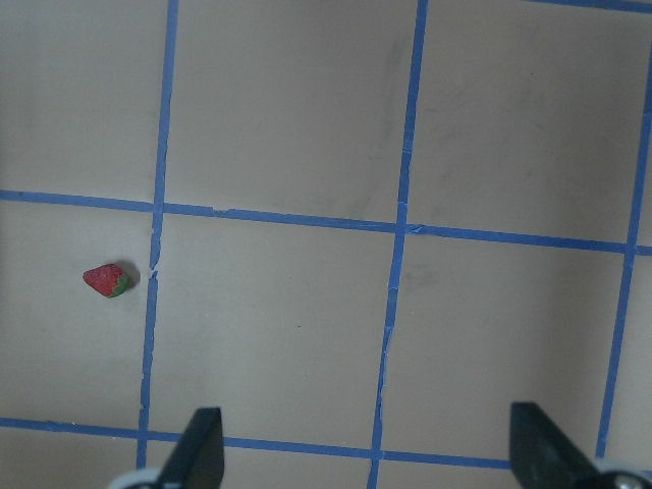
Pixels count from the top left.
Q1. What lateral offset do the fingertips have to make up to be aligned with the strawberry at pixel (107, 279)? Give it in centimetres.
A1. Left 22.4 centimetres.

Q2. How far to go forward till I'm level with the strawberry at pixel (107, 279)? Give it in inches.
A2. 11.3 inches.

